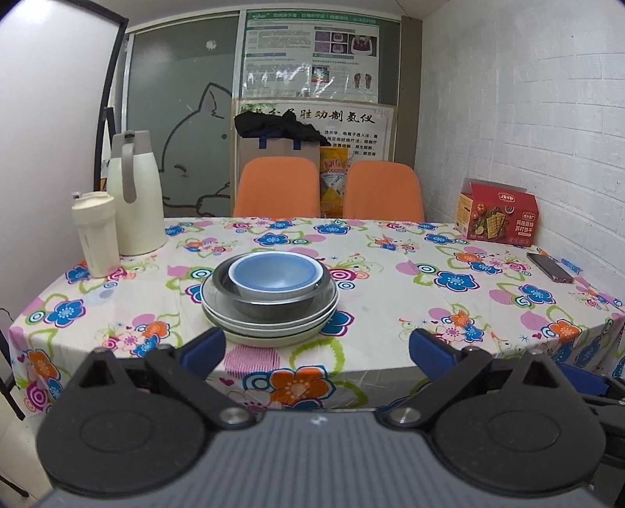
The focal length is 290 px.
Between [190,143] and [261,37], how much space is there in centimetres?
77.3

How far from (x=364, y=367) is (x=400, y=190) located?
108.8 centimetres

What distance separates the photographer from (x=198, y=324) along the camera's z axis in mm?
339

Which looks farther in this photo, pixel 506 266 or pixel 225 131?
pixel 225 131

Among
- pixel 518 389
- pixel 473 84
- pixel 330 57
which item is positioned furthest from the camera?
pixel 330 57

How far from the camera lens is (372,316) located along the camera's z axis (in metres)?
0.39

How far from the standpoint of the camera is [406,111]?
1.52m

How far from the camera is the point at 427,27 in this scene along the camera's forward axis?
1213mm

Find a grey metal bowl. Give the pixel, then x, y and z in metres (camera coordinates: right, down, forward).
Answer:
[270,305], at (-0.055, 0.048, 0.298)

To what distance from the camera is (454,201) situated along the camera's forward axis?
47.39 inches

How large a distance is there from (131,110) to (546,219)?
2202mm

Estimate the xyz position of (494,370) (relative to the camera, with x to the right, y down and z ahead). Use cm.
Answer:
(5.7, 3.6, 7.9)

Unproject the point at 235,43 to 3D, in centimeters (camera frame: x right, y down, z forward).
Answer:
(-51.1, -127.1, 130.3)

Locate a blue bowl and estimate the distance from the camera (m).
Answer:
[274,276], 0.390 m

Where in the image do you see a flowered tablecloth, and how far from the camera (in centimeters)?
[391, 297], 43.3 centimeters

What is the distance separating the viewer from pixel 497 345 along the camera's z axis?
0.32m

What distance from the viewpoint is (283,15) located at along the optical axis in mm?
1233

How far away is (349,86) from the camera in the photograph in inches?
57.15

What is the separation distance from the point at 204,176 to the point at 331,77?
3.172 ft

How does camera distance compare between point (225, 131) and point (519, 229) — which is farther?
point (225, 131)
